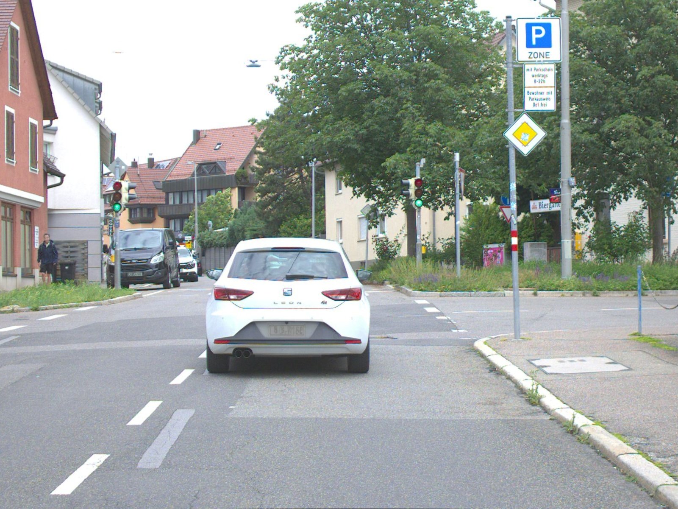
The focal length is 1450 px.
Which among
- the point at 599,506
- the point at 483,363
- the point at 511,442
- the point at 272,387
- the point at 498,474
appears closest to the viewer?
the point at 599,506

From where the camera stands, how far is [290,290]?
14433mm

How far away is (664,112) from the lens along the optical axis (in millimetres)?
37567

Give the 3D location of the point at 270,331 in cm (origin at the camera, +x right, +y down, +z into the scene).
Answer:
(-65, 74, 1399)

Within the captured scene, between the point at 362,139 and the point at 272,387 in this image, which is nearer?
the point at 272,387

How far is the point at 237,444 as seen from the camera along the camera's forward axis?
10541 mm

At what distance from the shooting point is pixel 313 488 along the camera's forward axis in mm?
8705

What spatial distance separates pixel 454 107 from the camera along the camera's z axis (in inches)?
1794

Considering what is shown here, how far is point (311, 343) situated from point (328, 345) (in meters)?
0.18

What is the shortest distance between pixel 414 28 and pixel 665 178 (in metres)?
13.7

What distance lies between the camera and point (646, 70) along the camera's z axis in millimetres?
38303

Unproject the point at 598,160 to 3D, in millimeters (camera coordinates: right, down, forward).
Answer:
(6550, -2364, 36638)

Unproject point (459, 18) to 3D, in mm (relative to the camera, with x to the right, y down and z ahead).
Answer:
(3905, -7592, 47022)

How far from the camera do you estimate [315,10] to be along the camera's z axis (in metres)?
48.3

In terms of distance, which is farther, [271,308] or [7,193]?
[7,193]

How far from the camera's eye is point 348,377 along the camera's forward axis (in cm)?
1527

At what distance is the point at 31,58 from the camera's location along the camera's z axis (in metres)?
44.8

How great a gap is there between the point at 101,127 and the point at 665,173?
2968cm

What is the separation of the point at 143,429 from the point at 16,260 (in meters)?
32.9

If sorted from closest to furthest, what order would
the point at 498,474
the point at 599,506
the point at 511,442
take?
the point at 599,506 < the point at 498,474 < the point at 511,442

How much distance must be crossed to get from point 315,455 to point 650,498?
2470 millimetres

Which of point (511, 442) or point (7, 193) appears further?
point (7, 193)

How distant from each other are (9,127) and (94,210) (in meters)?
17.7
